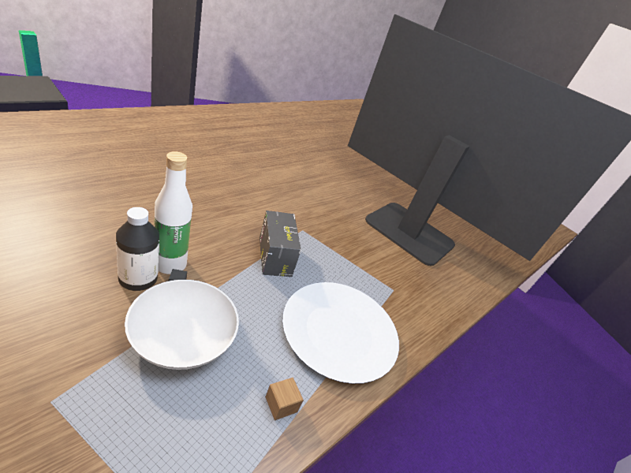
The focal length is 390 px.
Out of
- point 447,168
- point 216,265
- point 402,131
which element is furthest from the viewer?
point 402,131

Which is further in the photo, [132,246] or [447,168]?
[447,168]

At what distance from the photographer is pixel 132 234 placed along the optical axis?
1.994 ft

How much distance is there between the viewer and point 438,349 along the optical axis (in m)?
0.759

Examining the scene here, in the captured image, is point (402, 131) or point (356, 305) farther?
point (402, 131)

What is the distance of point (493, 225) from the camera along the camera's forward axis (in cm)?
90.2

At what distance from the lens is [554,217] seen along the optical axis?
0.814m

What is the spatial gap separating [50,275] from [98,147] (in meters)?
0.442

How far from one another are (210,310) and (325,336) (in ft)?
0.680

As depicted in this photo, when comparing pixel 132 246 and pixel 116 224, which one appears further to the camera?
pixel 116 224

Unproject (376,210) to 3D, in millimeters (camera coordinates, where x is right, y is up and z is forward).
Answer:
(171, 74, 1087)

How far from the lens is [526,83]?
0.769 m

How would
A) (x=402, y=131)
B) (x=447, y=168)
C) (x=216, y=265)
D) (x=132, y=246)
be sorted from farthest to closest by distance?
(x=402, y=131), (x=447, y=168), (x=216, y=265), (x=132, y=246)

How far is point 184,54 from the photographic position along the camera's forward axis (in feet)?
7.282

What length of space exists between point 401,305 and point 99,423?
0.572 m

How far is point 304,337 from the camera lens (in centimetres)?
68.4

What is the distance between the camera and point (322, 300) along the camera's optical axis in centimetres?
76.4

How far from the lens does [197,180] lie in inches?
38.32

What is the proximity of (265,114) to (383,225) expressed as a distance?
0.664 m

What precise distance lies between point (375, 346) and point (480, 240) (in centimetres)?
59.5

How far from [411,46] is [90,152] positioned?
801mm

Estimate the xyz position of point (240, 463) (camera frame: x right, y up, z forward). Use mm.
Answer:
(-98, -298, 510)

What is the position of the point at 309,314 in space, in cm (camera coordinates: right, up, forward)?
(-1.1, -14.8, 73.1)
